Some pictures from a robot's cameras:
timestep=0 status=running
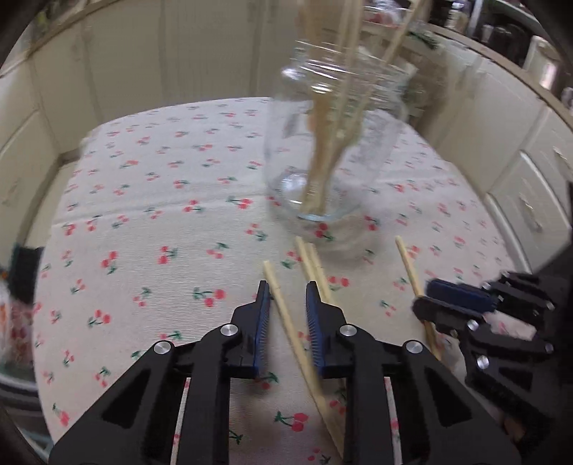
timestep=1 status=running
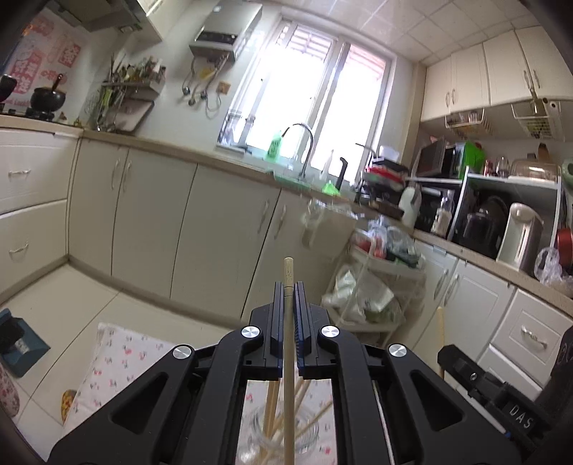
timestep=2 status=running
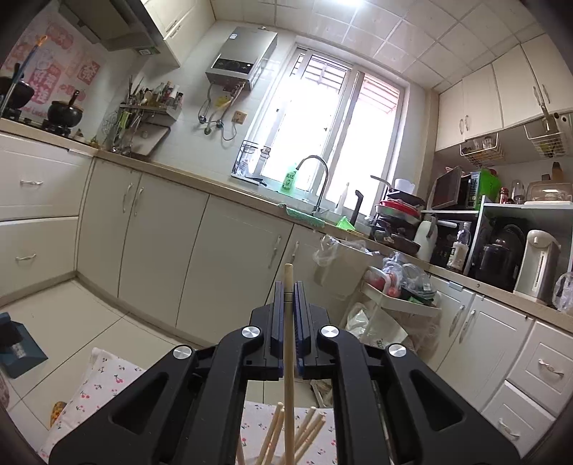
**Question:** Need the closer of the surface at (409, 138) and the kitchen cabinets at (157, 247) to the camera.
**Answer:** The kitchen cabinets at (157, 247) is closer to the camera.

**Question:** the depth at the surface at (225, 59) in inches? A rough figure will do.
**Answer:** The depth is 46 inches.

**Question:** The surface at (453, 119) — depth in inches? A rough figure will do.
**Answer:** About 46 inches.

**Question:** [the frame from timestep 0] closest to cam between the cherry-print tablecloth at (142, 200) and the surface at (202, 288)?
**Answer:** The surface at (202, 288) is nearer.

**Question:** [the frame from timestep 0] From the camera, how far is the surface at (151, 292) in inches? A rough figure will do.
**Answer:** 5 inches or so.

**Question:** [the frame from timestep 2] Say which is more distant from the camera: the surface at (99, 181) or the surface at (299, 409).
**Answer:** Probably the surface at (99, 181).

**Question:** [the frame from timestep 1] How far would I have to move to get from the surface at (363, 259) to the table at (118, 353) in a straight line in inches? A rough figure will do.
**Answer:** Roughly 31 inches in a straight line.

